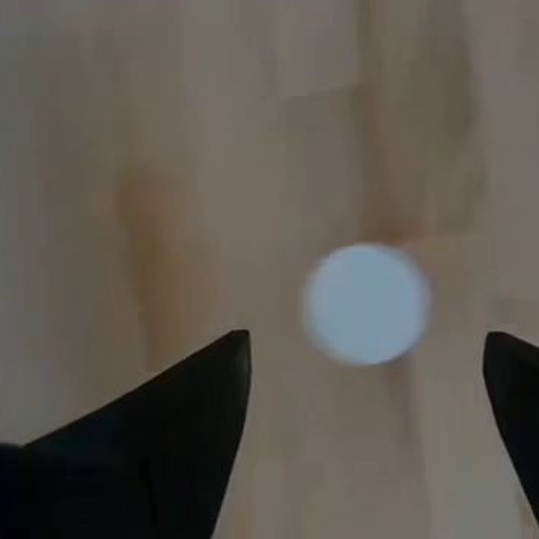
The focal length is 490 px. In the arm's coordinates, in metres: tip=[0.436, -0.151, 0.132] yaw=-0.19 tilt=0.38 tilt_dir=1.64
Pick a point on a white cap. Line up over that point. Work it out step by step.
White cap: pixel (366, 304)
Where the gripper would land: (380, 330)
Offset right in the picture ≈ -0.006 m
Offset up in the picture ≈ 0.010 m
Picture right, in the arm's axes = (cos(yaw), sin(yaw)) = (cos(-0.19), sin(-0.19)) = (0.982, -0.189)
Picture up, in the arm's axes = (-sin(yaw), cos(yaw)) = (0.189, 0.982)
Move = offset right × picture right + offset up × picture up = -0.006 × (0.982, -0.189) + 0.010 × (0.189, 0.982) = (-0.004, 0.011) m
Goal = tip + move = (0.436, -0.151) + (-0.004, 0.011) = (0.432, -0.140) m
Distance to move = √((-0.004)² + 0.011²) = 0.012 m
Lined up before moving (within 0.02 m)? 0.012 < 0.02, so yes
